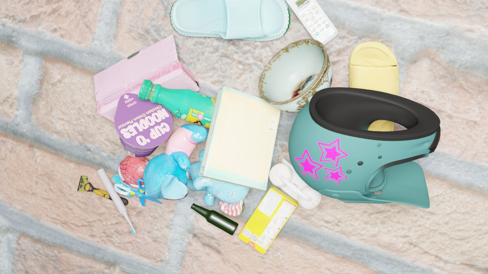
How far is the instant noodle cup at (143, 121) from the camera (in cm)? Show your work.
Opposite edges: (136, 94), (136, 157)
Actual size parallel to the image plane ≈ 14.4 cm
Size in pixels = 157 - 94 = 63 px
Focal length ≈ 350 px
Distance from the camera = focal length · actual size / size in pixels = 350 · 14.4 / 63 = 80.0 cm
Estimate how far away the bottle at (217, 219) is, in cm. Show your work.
Opposite edges: (191, 205), (235, 230)
Actual size parallel to the image plane ≈ 12.4 cm
Size in pixels = √((235 - 191)² + (230 - 205)²) = 51 px
Distance from the camera = focal length · actual size / size in pixels = 350 · 12.4 / 51 = 85.1 cm
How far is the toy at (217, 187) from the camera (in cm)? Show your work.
Opposite edges: (190, 164), (243, 209)
Actual size parallel to the image plane ≈ 16.0 cm
Size in pixels = √((243 - 190)² + (209 - 164)²) = 70 px
Distance from the camera = focal length · actual size / size in pixels = 350 · 16.0 / 70 = 80.0 cm
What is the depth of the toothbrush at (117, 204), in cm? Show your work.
Opposite edges: (98, 169), (135, 233)
Actual size parallel to the image plane ≈ 18.6 cm
Size in pixels = √((135 - 98)² + (233 - 169)²) = 74 px
Distance from the camera = focal length · actual size / size in pixels = 350 · 18.6 / 74 = 88.0 cm
